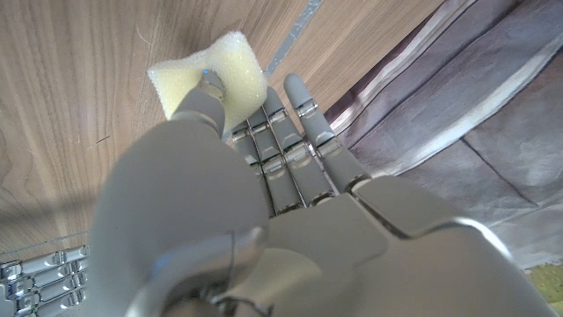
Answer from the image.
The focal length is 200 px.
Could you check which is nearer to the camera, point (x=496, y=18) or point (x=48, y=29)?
point (x=48, y=29)
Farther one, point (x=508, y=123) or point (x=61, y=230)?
point (x=61, y=230)
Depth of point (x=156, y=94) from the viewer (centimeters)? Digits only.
24.6
